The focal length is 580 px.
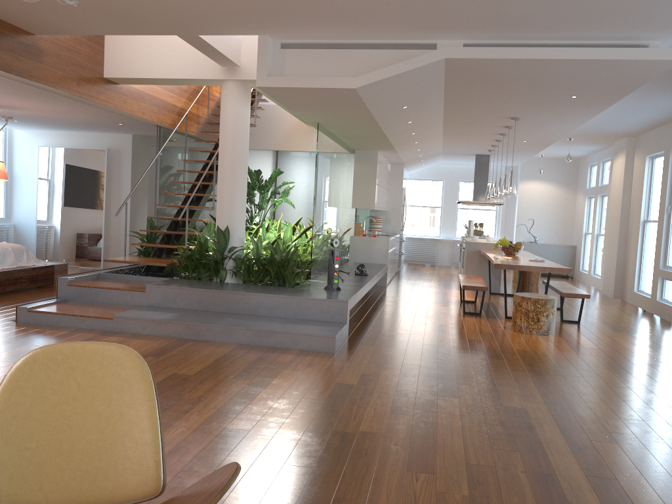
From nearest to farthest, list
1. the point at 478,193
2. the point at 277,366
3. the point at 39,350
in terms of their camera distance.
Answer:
1. the point at 39,350
2. the point at 277,366
3. the point at 478,193

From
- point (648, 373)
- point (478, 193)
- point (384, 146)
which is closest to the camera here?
point (648, 373)

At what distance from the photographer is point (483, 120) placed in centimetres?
772

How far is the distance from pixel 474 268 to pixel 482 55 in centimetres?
551

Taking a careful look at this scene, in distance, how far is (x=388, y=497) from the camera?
2515mm

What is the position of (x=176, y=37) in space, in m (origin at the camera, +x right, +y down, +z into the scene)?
(-1.74, -2.34, 6.36)

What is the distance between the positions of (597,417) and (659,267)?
17.8ft

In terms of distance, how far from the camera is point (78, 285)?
239 inches

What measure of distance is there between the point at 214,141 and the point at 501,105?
169 inches

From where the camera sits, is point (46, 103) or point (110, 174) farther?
point (110, 174)

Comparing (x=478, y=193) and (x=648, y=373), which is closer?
(x=648, y=373)

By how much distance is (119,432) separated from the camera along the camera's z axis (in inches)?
72.0

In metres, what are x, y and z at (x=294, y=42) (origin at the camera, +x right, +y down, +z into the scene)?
(-0.36, -1.85, 5.16)

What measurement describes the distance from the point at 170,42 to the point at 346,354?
156 inches

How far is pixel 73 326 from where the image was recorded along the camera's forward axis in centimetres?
544

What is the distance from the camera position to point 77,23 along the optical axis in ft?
16.4

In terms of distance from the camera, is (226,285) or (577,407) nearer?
(577,407)

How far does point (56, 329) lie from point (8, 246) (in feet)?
9.51

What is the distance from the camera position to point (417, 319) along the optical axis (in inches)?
270

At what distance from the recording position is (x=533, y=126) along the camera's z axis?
7982 millimetres

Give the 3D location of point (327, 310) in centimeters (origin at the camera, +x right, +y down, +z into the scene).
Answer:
(-9, 56, 562)

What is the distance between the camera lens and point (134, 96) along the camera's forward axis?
7217mm

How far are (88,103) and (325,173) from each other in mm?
2902
